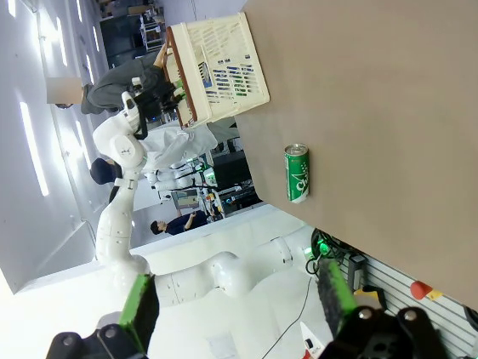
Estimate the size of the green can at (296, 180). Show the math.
Real size: about 13.7 cm
Edges: (296, 144), (296, 202)
Apparent size = 202 - 144 = 58 px
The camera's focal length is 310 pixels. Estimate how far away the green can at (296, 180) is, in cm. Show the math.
Depth = focal length * real size / apparent size = 310 * 13.7 / 58 = 73.2 cm
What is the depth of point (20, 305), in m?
1.15
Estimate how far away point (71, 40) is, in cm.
460.0
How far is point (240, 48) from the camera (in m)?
0.72
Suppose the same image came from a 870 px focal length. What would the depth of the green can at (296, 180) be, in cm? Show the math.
Depth = focal length * real size / apparent size = 870 * 13.7 / 58 = 205.5 cm
